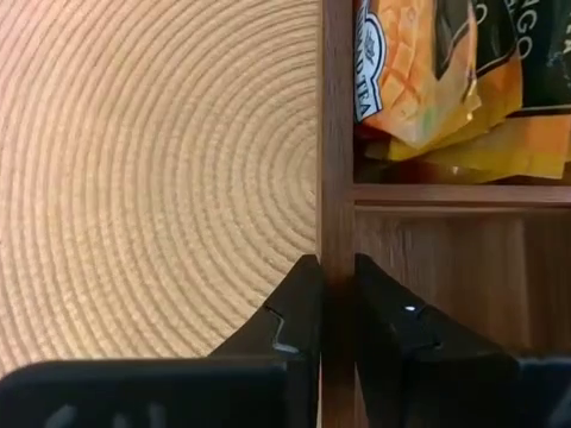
### Is the long dark wooden box at (336, 214) less than 0.075m away from where the picture was taken?
No

### please estimate depth for the surface at (92, 386)
(Unit: meters)
0.036m

### The surface at (413, 88) and the surface at (14, 335): which one is nearer to the camera?
The surface at (413, 88)

### Order the surface at (478, 167) and the surface at (236, 323) by distance to the camera: which is closest?
The surface at (478, 167)

